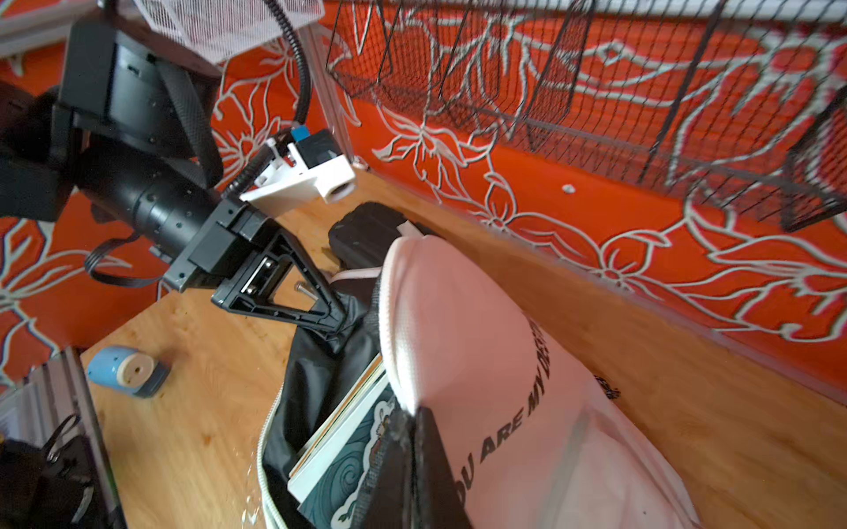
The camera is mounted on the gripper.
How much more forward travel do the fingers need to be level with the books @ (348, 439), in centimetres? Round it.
6
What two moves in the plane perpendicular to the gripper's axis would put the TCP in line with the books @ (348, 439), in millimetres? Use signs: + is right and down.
(-44, 95)
